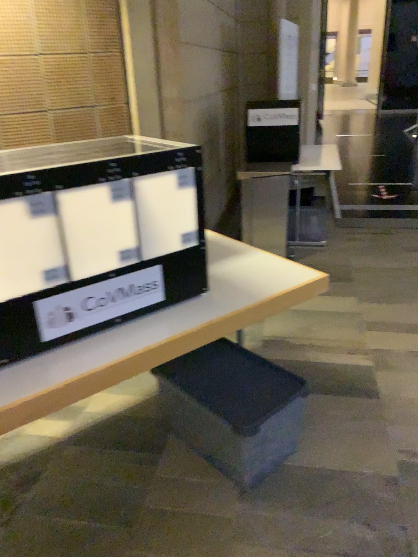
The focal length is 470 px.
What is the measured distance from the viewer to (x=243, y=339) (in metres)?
2.64

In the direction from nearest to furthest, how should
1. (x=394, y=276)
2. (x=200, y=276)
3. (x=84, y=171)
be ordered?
1. (x=84, y=171)
2. (x=200, y=276)
3. (x=394, y=276)

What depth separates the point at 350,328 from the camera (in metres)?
2.80

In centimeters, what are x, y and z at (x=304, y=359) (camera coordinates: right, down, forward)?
(53, 48, 256)

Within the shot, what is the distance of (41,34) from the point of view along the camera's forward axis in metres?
2.16

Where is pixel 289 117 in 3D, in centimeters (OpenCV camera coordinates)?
(68, -130, 390)

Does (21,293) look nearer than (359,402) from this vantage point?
Yes

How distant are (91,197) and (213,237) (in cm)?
93

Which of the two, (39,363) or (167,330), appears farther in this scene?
(167,330)

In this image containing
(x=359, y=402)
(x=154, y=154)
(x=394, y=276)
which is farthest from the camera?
(x=394, y=276)

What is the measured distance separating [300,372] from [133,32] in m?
1.98

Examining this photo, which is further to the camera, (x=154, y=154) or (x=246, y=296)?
(x=246, y=296)

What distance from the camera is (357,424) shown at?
2064mm

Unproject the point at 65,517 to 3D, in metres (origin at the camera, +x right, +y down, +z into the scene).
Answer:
(-0.52, 0.89, 1.69)

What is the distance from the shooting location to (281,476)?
6.00 ft

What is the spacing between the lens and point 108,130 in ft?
8.21

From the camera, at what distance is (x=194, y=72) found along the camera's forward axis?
3973 mm

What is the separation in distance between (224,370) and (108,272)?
76 cm

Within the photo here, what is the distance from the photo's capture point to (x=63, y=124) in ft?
7.68

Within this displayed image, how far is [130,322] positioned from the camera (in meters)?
1.49

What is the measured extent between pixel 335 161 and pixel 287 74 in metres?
1.04

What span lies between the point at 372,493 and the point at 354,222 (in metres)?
3.43

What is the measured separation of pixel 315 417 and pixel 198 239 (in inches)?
43.3
